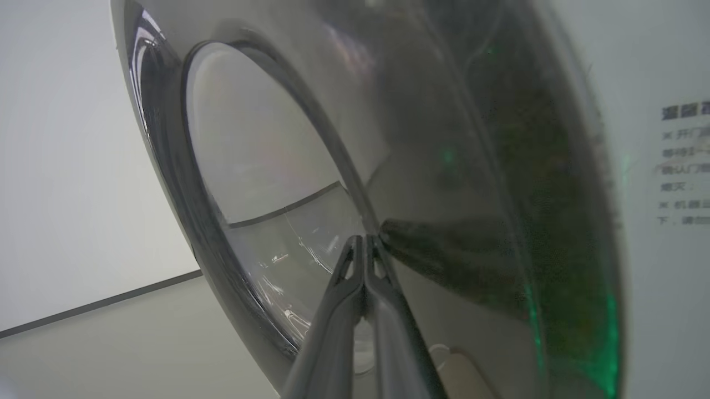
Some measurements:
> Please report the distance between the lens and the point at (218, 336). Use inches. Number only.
34.1
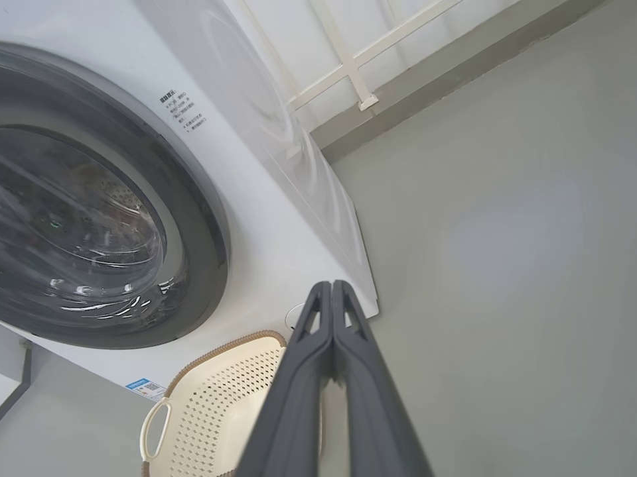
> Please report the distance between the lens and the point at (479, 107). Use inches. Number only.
36.3
